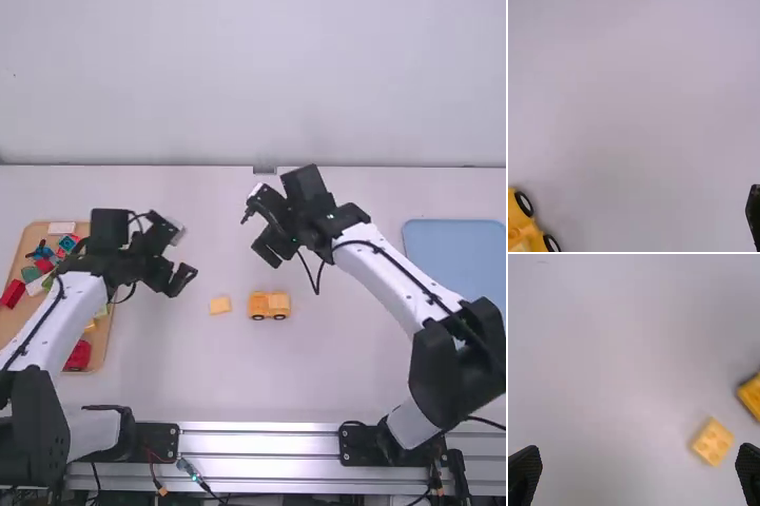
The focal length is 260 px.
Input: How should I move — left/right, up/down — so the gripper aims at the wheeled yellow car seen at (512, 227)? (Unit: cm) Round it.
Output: 9 centimeters to the left; 12 centimeters down
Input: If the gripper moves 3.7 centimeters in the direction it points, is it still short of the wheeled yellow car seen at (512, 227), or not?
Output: Yes
